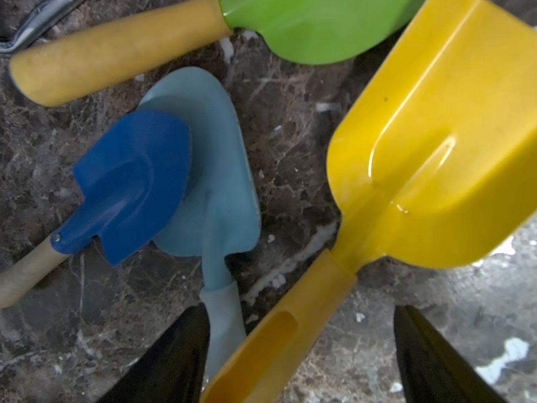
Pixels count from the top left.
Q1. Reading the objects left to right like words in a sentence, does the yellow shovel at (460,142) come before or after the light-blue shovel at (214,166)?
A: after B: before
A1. A

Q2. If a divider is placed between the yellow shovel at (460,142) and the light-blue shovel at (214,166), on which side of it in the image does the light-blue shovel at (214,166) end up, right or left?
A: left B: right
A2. A

